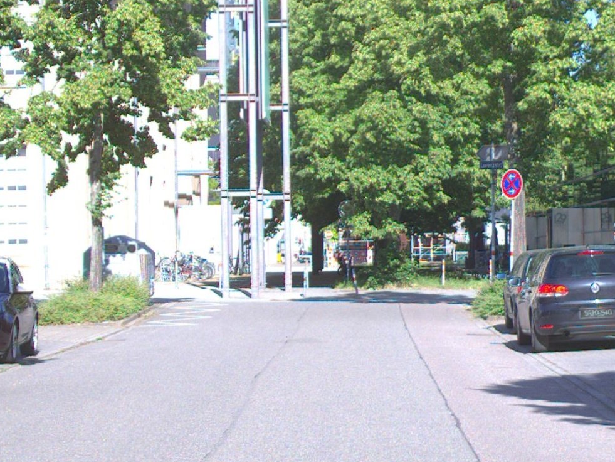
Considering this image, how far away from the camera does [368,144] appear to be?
67.7 meters

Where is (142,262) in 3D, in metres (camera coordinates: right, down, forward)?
(-3.80, 0.73, 49.73)

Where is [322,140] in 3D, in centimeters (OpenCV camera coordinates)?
(48, -283, 6782)

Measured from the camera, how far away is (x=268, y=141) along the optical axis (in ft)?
246

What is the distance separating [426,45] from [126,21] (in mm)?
6239

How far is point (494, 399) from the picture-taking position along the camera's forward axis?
67.9 ft

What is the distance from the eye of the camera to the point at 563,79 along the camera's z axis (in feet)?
143

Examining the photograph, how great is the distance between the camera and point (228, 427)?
1738cm

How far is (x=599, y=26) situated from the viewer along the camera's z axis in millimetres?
43336

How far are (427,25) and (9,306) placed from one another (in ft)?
59.2

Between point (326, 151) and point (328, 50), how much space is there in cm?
350

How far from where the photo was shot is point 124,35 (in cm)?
4394

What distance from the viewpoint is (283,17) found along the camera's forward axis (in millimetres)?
63794

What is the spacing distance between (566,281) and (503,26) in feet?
46.4

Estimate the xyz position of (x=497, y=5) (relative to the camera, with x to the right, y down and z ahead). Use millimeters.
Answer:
(4014, -4725, 45365)

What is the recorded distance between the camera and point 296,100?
222 feet

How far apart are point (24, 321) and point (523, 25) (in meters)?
19.3

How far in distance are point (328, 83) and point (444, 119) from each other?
4253 mm
